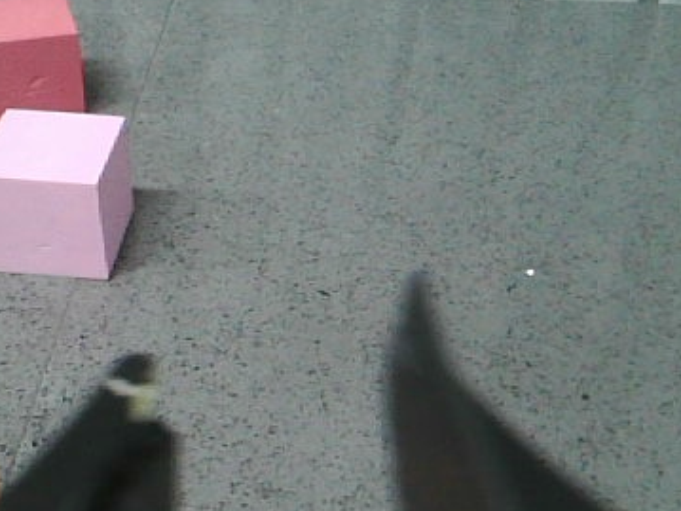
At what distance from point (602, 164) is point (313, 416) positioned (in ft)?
0.861

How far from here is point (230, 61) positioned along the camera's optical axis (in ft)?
2.091

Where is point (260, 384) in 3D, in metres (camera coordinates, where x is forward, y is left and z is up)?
(0.415, 0.035, -0.056)

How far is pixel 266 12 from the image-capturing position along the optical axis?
0.701m

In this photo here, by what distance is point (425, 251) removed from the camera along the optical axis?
49.4 centimetres

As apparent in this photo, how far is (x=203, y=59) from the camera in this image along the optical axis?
0.637m

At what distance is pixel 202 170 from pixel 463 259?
0.519 ft

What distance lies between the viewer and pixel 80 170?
16.78 inches

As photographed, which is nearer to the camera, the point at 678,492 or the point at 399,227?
the point at 678,492

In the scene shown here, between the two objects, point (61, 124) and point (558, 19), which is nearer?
point (61, 124)

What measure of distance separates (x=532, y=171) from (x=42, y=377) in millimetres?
301

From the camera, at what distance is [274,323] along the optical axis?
0.444m

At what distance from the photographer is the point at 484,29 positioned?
0.698 m

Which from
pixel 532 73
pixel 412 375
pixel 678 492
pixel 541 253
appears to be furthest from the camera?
pixel 532 73

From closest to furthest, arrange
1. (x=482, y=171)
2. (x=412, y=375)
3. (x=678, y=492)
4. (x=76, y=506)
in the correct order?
1. (x=76, y=506)
2. (x=412, y=375)
3. (x=678, y=492)
4. (x=482, y=171)

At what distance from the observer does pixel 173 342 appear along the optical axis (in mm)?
431

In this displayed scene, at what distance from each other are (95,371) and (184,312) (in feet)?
0.171

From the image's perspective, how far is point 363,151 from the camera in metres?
0.562

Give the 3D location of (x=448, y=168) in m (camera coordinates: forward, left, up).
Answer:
(0.554, -0.063, 0.051)

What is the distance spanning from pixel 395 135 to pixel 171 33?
0.656ft

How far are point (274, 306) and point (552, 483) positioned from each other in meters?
0.371

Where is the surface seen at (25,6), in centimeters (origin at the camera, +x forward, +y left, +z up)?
(55.2, 19.4, 15.2)

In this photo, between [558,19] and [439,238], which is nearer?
[439,238]
